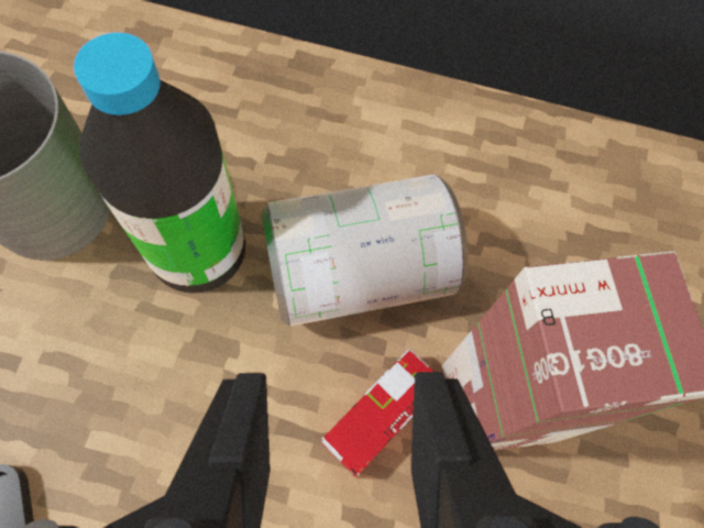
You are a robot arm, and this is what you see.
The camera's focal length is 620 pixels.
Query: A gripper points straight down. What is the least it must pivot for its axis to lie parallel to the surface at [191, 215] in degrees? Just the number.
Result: 0
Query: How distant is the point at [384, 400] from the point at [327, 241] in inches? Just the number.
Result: 3.8
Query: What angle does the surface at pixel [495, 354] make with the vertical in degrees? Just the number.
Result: 0
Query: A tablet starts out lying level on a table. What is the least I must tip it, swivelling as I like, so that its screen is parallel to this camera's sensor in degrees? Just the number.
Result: 22
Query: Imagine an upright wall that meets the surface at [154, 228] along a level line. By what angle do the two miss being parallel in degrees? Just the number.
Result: 0
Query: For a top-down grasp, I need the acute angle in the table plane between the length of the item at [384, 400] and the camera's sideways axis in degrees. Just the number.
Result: 46
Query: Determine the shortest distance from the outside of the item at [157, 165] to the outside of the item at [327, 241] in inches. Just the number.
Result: 0.5
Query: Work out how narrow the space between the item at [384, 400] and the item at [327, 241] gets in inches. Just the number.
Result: 1.0
